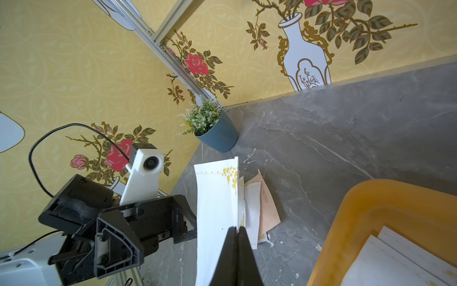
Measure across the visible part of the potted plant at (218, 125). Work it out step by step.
Physical span ~ 20.0 cm
Edges: (186, 111), (238, 135)
Span in pixels = sqrt((238 - 186)**2 + (135 - 111)**2) = 57 px
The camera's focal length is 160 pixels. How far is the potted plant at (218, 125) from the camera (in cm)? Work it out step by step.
Distance = focal length * physical span / span in pixels = 160 * 20.0 / 57 = 56.1 cm
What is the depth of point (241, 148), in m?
0.575
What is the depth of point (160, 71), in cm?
72.9
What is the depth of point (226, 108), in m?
0.832
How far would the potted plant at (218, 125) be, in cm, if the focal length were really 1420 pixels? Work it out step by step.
Distance = focal length * physical span / span in pixels = 1420 * 20.0 / 57 = 498.2 cm
